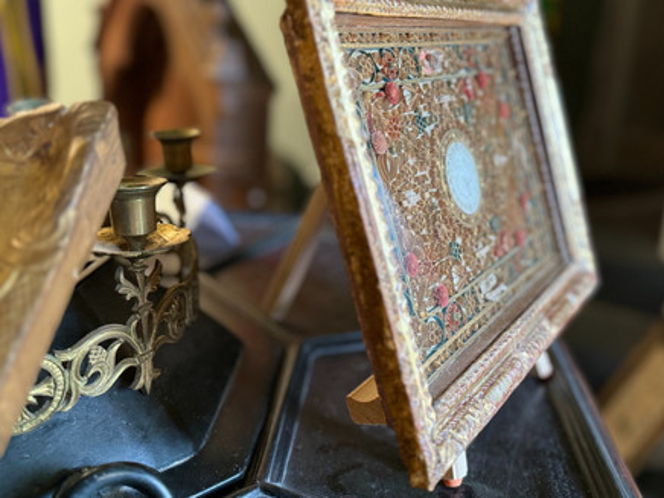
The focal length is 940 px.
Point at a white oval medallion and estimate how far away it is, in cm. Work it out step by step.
Pixel: (462, 177)
Edge pixels: (454, 142), (471, 213)
Span in pixels = √((471 - 454)² + (213 - 142)²) = 73 px
Real span ≈ 4.5 cm
Depth = focal length · real span / span in pixels = 940 · 4.5 / 73 = 57.9 cm
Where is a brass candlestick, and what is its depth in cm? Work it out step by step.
Pixel: (142, 302)
Edge pixels: (20, 433), (163, 180)
Span in pixels = √((163 - 20)² + (433 - 180)²) = 291 px
Real span ≈ 15.5 cm
Depth = focal length · real span / span in pixels = 940 · 15.5 / 291 = 50.1 cm
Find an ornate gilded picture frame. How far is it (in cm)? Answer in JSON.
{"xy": [440, 181], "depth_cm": 54.4}
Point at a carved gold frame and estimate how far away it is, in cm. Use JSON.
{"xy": [363, 209], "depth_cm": 44.5}
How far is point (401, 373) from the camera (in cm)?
45.4
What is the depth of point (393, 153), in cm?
50.0
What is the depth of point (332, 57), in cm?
44.2
